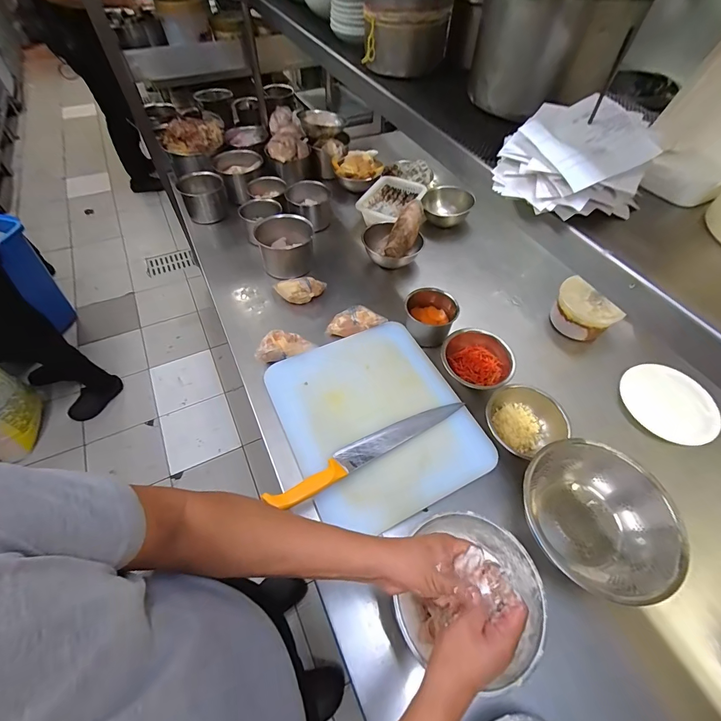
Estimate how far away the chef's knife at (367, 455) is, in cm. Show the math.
Edges: (271, 506), (450, 403)
Real span across the view: about 37.7 cm
Span in pixels = sqrt((450 - 271)^2 + (506 - 403)^2) = 207 px
Focal length: about 360 px
Distance = focal length * real span / span in pixels = 360 * 37.7 / 207 = 65.6 cm
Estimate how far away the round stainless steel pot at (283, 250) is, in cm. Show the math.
Edges: (283, 213), (283, 280)
Real span across the view: about 18.8 cm
Span in pixels = 280 - 213 = 67 px
Distance = focal length * real span / span in pixels = 360 * 18.8 / 67 = 101.0 cm
